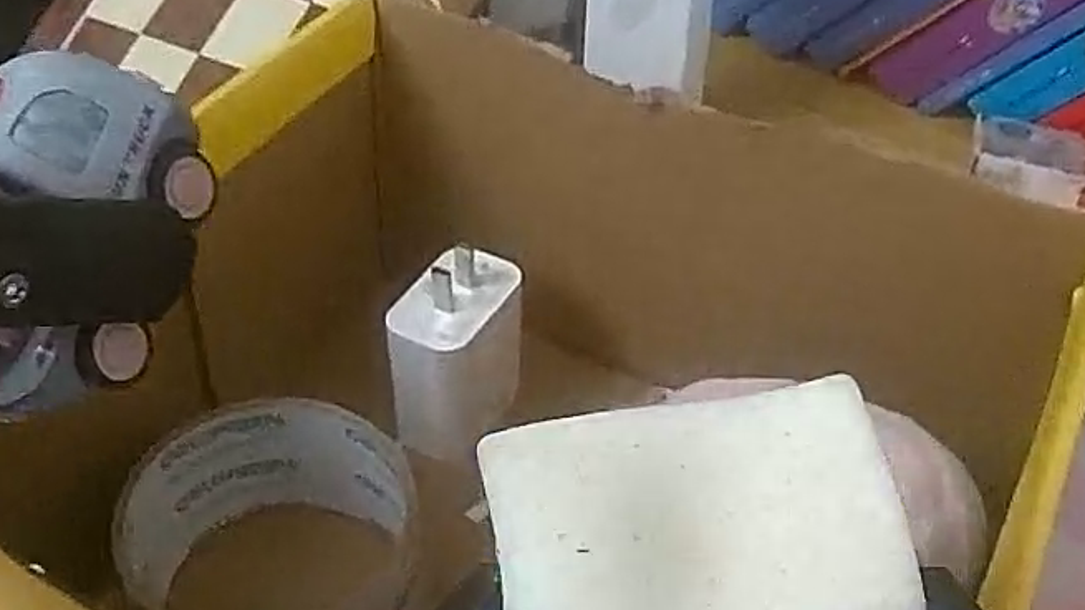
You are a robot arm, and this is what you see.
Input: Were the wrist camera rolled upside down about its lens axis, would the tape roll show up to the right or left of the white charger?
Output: right
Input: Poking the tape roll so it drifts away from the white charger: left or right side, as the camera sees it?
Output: right
